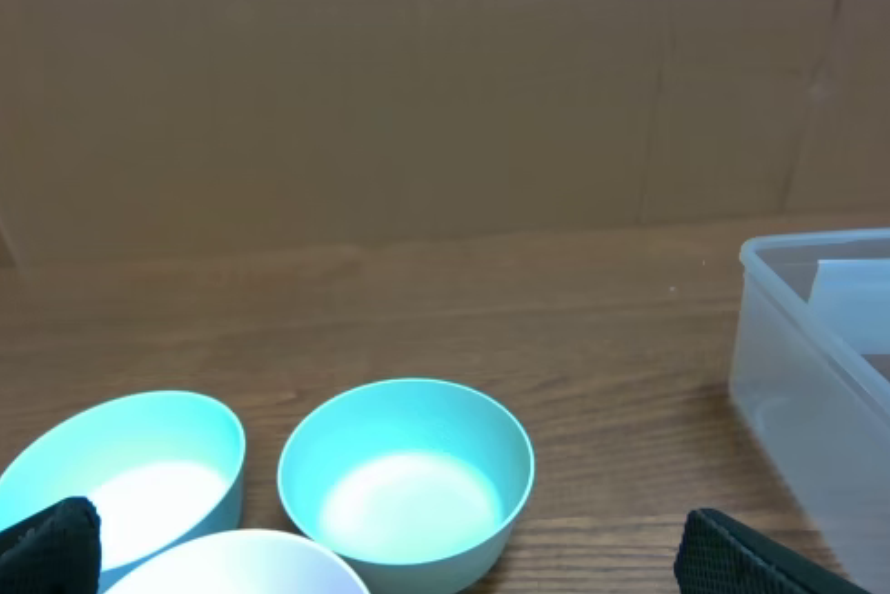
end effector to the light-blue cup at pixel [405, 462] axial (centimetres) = 19.2
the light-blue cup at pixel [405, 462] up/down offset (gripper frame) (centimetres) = down: 14.6
